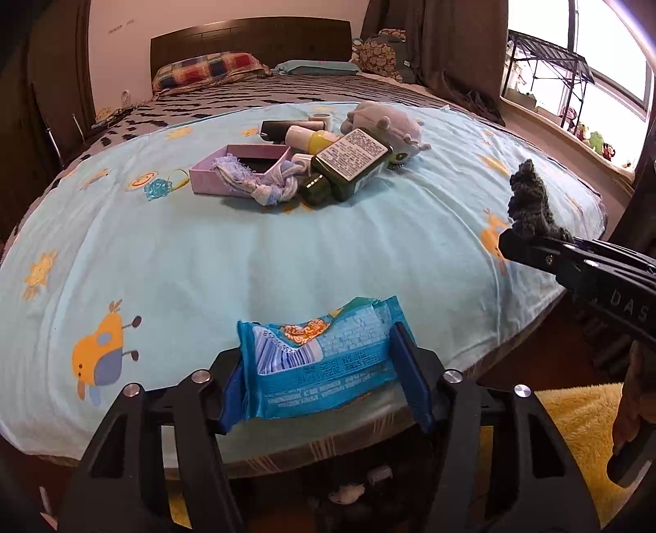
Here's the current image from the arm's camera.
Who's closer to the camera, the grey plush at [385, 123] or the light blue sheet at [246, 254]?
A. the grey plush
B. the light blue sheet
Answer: B. the light blue sheet
